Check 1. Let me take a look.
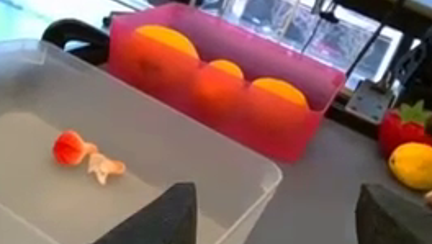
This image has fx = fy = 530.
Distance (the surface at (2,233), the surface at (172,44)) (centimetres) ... 33.9
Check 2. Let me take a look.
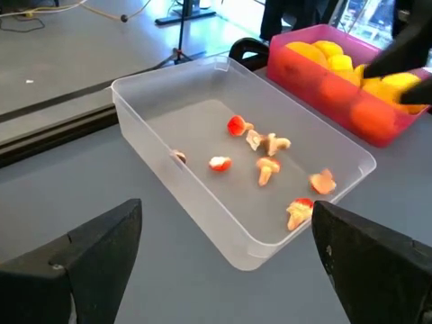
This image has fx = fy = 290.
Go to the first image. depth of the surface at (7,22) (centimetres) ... 291.9
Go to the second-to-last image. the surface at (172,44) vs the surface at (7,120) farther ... surface at (172,44)
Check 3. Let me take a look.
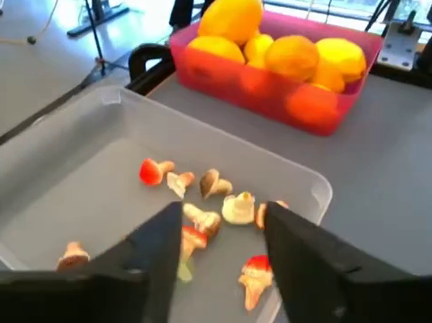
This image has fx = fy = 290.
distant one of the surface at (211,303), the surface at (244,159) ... surface at (244,159)
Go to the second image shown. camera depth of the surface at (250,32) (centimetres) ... 299.8
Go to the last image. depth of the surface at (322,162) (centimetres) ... 34.1
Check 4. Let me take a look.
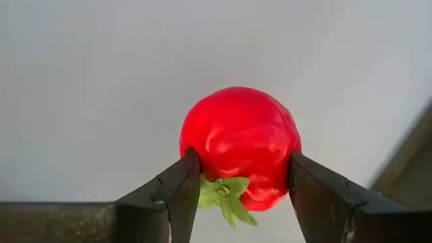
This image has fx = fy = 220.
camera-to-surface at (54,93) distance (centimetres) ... 17.3
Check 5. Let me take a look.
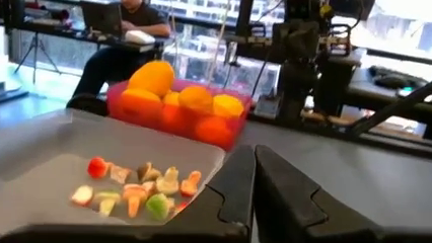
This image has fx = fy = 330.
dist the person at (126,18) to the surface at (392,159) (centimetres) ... 228.2
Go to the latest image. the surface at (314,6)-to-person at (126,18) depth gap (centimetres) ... 190.8
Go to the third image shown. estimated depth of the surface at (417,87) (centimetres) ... 46.4
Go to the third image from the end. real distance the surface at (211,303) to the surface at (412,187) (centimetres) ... 24.8
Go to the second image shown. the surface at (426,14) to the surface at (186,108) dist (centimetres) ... 27.7
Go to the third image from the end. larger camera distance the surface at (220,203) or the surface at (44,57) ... surface at (44,57)
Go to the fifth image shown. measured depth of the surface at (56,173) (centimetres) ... 43.8
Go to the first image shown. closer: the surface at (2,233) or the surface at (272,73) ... surface at (2,233)
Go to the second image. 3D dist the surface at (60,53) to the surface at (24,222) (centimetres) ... 231.6
